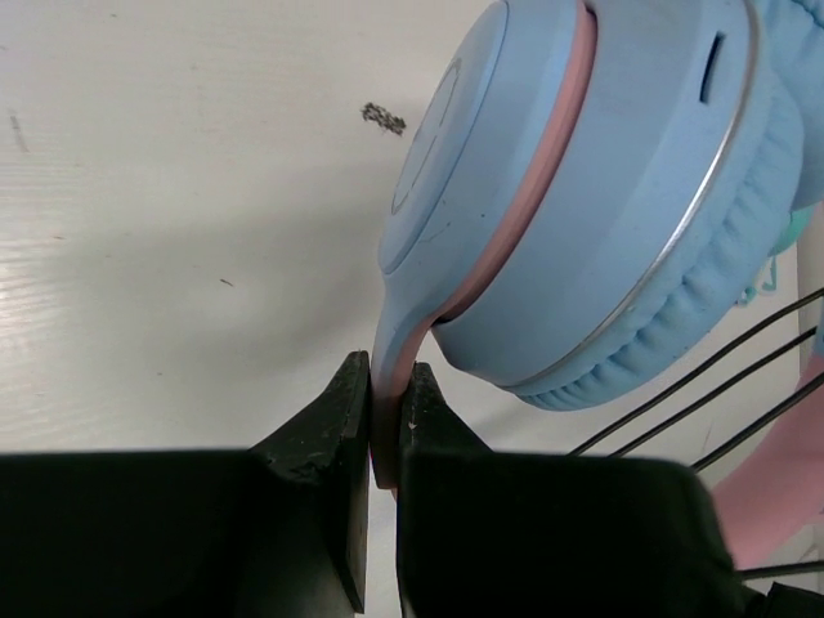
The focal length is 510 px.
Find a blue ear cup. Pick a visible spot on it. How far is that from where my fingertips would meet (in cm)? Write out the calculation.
Where the fingertips would meet: pixel (391, 370), depth ≈ 14.9 cm
Blue ear cup: pixel (554, 334), depth ≈ 8.7 cm
Forward = object depth - fingertip depth = 8.7 - 14.9 = -6.2 cm
Right of the fingertips ≈ 3.1 cm
Down from the fingertips ≈ -1.3 cm
Straight-line distance = √(forward² + right² + down²) = √((-6.2)² + 3.1² + (-1.3)²) = 7.1 cm
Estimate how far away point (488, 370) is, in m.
0.101
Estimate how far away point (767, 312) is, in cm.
56.4
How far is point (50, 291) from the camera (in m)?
0.211
